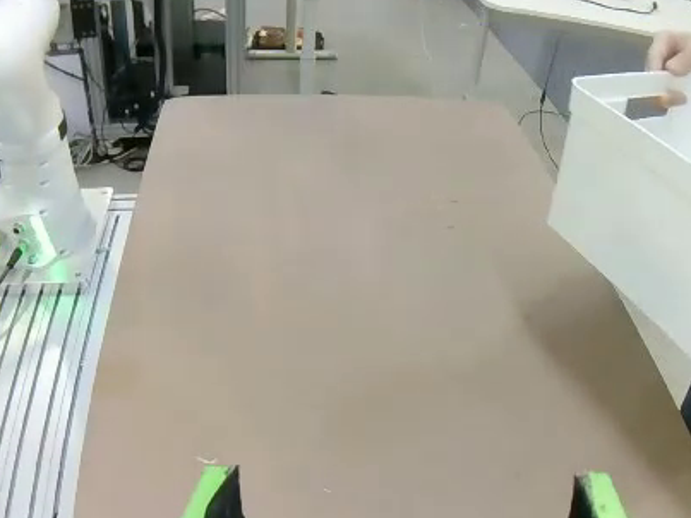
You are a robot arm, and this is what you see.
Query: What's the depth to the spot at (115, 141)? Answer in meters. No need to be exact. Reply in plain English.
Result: The spot at (115, 141) is at a depth of 2.41 meters.
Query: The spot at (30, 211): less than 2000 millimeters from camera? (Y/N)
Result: Y
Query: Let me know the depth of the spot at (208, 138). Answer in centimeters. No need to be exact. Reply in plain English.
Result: Relative to the camera, the spot at (208, 138) sits at a depth of 92 centimeters.
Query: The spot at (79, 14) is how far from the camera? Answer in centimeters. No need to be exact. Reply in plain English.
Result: Along the camera's viewing axis, the spot at (79, 14) is 211 centimeters out.
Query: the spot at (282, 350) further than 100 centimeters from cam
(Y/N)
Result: N
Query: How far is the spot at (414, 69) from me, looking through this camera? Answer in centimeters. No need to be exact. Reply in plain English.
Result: The z-distance from the camera to the spot at (414, 69) is 332 centimeters.
